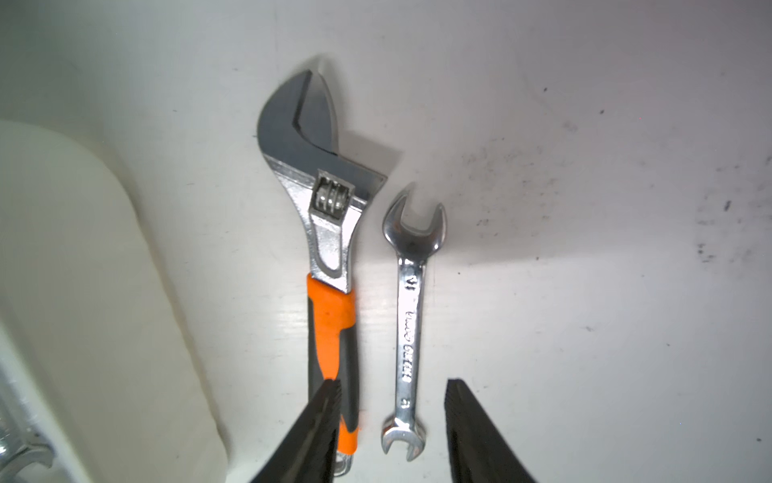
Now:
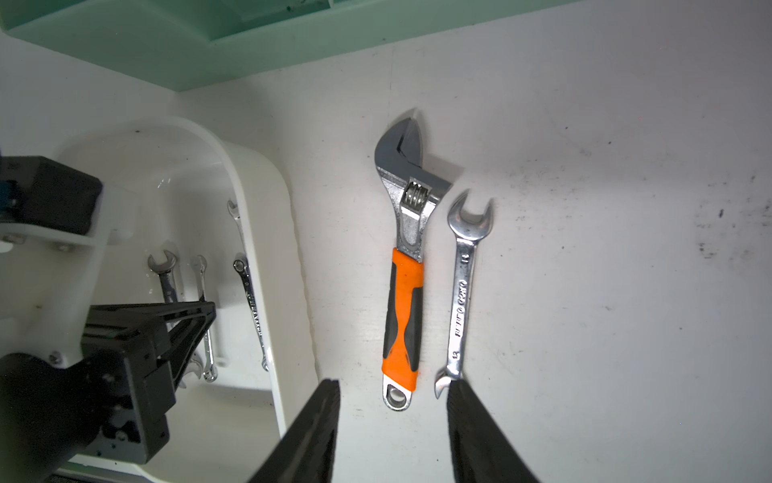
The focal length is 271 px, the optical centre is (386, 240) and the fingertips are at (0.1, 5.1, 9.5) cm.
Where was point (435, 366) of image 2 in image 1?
[380, 414]
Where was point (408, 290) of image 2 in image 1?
[333, 333]
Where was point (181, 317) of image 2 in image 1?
out of view
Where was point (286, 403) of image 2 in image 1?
out of view
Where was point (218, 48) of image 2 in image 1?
out of view
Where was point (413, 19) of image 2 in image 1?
out of view
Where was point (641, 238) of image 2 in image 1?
[632, 241]
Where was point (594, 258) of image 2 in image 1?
[576, 269]
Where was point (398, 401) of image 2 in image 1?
[336, 462]
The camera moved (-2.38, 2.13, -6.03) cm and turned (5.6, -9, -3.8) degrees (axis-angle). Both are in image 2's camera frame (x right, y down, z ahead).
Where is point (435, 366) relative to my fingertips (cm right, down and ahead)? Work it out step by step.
Same point in image 1: (380, 414)
Lens distortion: small
Corrected for the turn = (380, 414) rotated by (-5.6, 9, 3.8) degrees = (410, 456)
Parallax in y = 456 - 366 = 90 px
Pixels from centre = 456 - 240 = 216 px
Depth = (focal length · move down - pixels from centre · move ahead) / parallax = (271 · 2.13 - 216 · (-6.03)) / 90 = (577.23 - (-1302.48)) / 90 = 1879.71 / 90 = 20.9 cm
Right of the camera ≈ 3.8 cm
Down from the camera ≈ 9.0 cm
From the fingertips = (right, down, depth) - fingertips = (3.8, 9.0, 20.9) - (0.1, 5.1, 9.5) = (3.7, 3.9, 11.4) cm
Would the fingertips close on that exact spot? no
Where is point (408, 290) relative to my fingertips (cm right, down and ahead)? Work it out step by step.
Same point in image 1: (333, 333)
Lens distortion: small
Corrected for the turn = (333, 333) rotated by (-5.6, 9, 3.8) degrees = (368, 359)
Parallax in y = 359 - 290 = 69 px
Pixels from centre = 359 - 240 = 119 px
Depth = (focal length · move down - pixels from centre · move ahead) / parallax = (271 · 2.13 - 119 · (-6.03)) / 69 = (577.23 - (-717.57)) / 69 = 1294.8 / 69 = 18.8 cm
Right of the camera ≈ 1.5 cm
Down from the camera ≈ 3.2 cm
From the fingertips = (right, down, depth) - fingertips = (1.5, 3.2, 18.8) - (0.1, 5.1, 9.5) = (1.4, -1.9, 9.3) cm
Would the fingertips close on that exact spot? no
